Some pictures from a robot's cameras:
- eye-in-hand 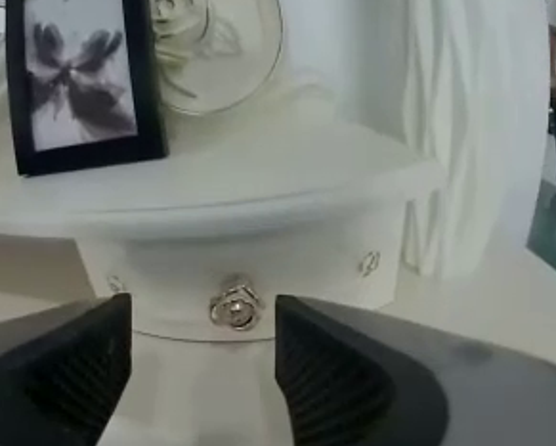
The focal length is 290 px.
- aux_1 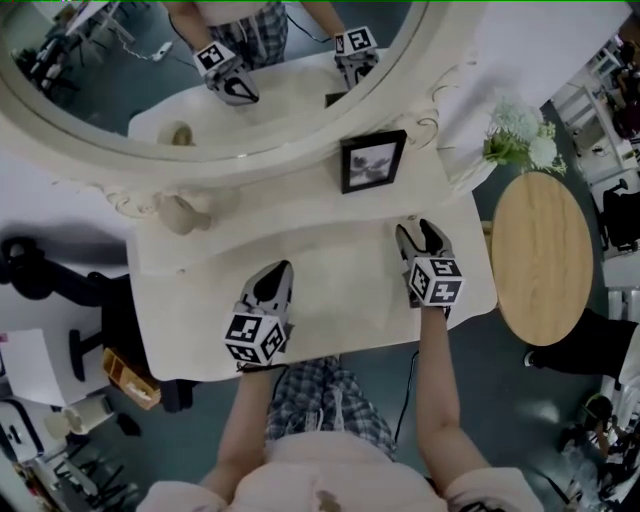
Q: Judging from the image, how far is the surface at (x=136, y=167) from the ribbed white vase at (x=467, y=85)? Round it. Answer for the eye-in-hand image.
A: 18 cm
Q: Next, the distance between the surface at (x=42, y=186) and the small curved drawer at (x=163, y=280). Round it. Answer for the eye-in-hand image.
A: 10 cm
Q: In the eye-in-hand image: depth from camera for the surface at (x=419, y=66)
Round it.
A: 14 cm
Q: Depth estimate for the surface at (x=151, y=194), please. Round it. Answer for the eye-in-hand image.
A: 12 cm
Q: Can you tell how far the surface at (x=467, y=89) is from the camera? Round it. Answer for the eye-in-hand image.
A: 13 cm
